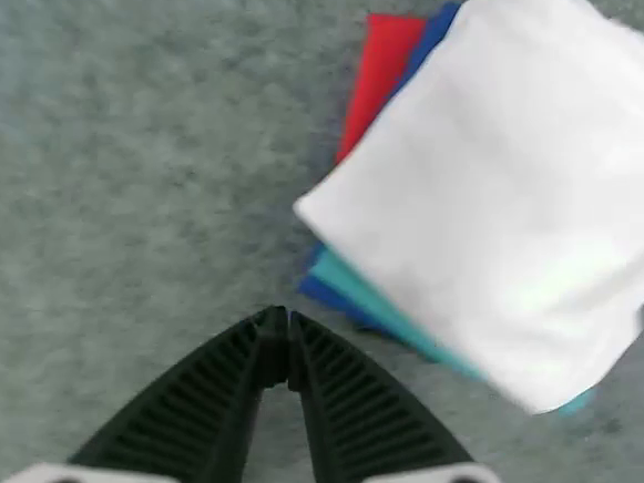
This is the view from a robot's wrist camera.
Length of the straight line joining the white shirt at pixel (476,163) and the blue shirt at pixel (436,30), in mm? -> 74
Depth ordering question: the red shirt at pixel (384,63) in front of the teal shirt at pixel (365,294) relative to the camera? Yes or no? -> No.
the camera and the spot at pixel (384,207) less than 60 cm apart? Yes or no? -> Yes.
